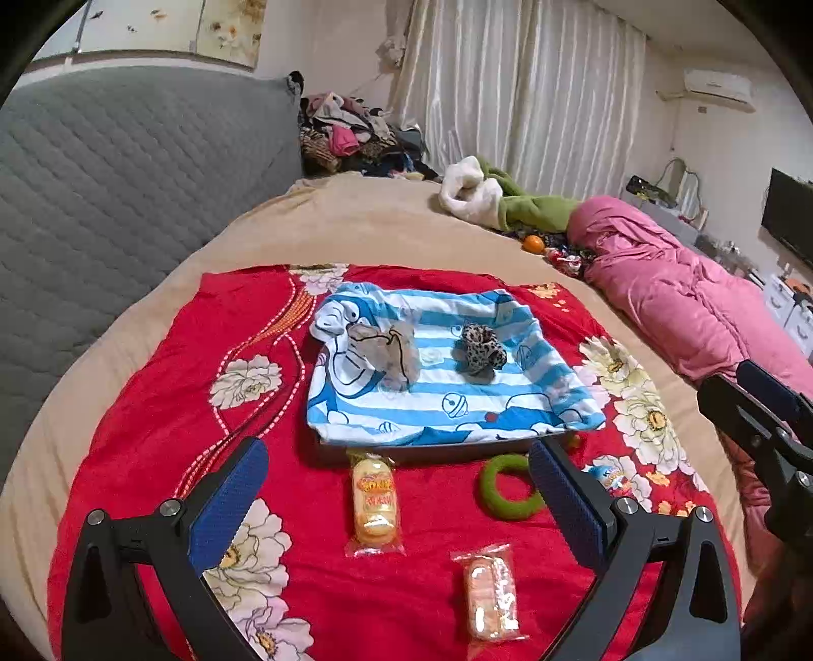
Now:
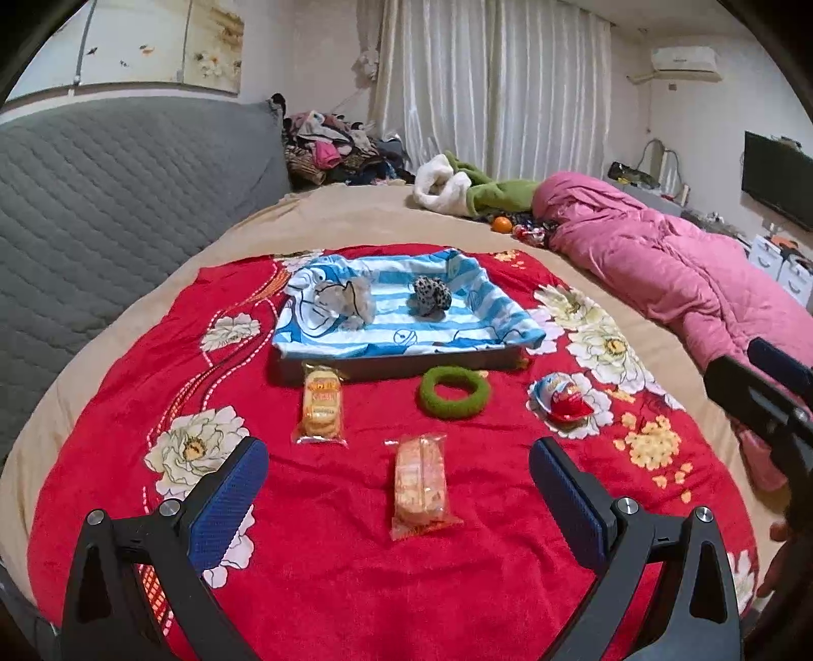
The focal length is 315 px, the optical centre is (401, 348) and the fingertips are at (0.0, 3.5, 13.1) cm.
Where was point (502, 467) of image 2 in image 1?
[564, 574]
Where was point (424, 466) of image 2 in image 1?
[497, 589]
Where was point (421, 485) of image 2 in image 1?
[496, 611]
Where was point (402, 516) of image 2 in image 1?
[476, 639]
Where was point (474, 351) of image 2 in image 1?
[535, 437]
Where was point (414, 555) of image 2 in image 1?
out of view
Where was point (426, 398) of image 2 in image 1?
[488, 498]
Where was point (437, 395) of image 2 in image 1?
[499, 494]
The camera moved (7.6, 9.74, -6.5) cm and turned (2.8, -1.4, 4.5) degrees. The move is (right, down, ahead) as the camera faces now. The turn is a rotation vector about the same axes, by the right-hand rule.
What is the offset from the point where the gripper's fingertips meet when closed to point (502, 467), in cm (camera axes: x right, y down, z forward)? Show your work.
Match in image 1: (564, 574)
Lens distortion: too large to triangulate
Estimated depth ≈ 25.9 cm
Right of the camera ≈ 9.1 cm
Down from the camera ≈ 10.8 cm
From the fingertips = (right, down, depth) − fingertips = (9.1, 10.8, 25.9) − (0.0, 3.5, 13.1) = (9.1, 7.3, 12.8) cm
Is that point where the fingertips would close? no
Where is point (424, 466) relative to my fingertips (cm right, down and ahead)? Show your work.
Match in image 1: (497, 589)
Lens distortion: too large to triangulate
Estimated depth ≈ 23.9 cm
Right of the camera ≈ 1.9 cm
Down from the camera ≈ 9.5 cm
From the fingertips = (right, down, depth) − fingertips = (1.9, 9.5, 23.9) − (0.0, 3.5, 13.1) = (1.9, 6.0, 10.8) cm
Is that point where the fingertips would close? no
